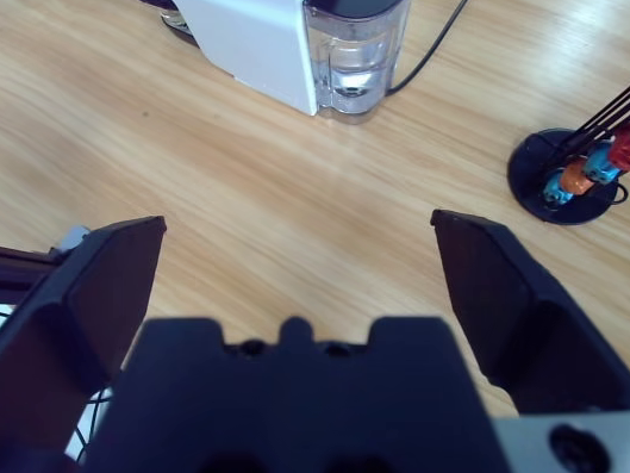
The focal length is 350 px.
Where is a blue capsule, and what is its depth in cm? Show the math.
Position in the image: (598, 169)
Edges: (592, 153), (614, 176)
Span in the image = √((614 - 592)² + (176 - 153)²) = 32 px
Actual span ≈ 2.5 cm
Depth = focal length · actual span / span in the image = 350 · 2.5 / 32 = 27.3 cm
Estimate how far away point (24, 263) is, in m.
0.341
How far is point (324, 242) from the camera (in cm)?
41.0
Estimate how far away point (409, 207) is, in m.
0.406
